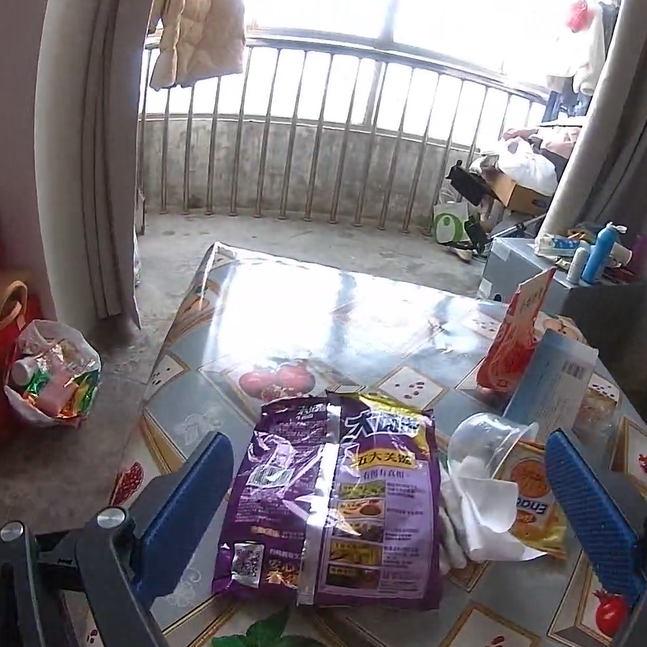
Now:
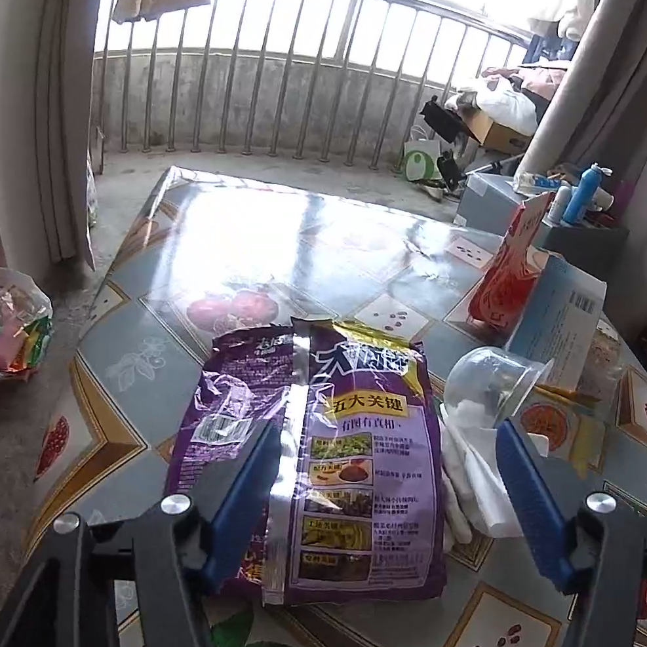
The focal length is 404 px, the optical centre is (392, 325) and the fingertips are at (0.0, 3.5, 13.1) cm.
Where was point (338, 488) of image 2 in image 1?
[358, 520]
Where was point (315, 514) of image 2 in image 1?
[340, 538]
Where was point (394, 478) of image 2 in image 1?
[401, 514]
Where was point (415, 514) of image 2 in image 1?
[416, 542]
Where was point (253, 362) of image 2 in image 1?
[295, 425]
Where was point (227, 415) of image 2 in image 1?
[275, 466]
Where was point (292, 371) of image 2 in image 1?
[326, 433]
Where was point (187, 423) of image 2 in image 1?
[242, 471]
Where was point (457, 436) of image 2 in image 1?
[456, 485]
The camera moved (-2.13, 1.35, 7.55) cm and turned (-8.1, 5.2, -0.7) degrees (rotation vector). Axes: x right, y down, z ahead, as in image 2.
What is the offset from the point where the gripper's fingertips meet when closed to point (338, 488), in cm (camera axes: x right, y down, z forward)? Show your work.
In image 1: (358, 520)
Lens distortion: too large to triangulate
Depth by eye ≈ 20.1 cm
Right of the camera ≈ -2.9 cm
Down from the camera ≈ 8.6 cm
Offset = (right, down, depth) − fingertips = (-2.9, 8.6, 20.1) − (0.0, 3.5, 13.1) = (-2.9, 5.1, 7.0) cm
Is that point where the fingertips would close? no
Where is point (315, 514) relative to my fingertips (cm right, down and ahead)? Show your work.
In image 1: (340, 538)
Lens distortion: too large to triangulate
Depth by eye ≈ 18.7 cm
Right of the camera ≈ -3.9 cm
Down from the camera ≈ 9.6 cm
Offset = (right, down, depth) − fingertips = (-3.9, 9.6, 18.7) − (0.0, 3.5, 13.1) = (-3.9, 6.1, 5.6) cm
Is that point where the fingertips would close? no
